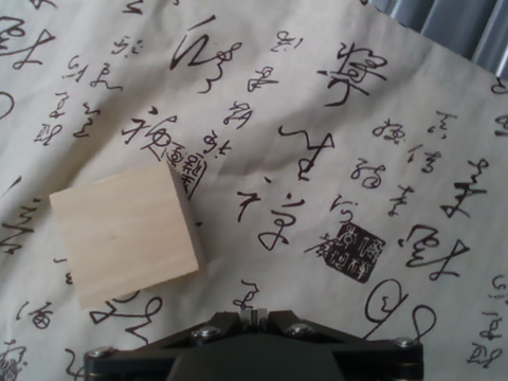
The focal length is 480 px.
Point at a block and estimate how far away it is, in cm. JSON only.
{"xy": [122, 215], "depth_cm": 23.9}
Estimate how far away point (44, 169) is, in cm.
28.8
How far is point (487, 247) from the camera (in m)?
0.30
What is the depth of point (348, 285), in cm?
29.3
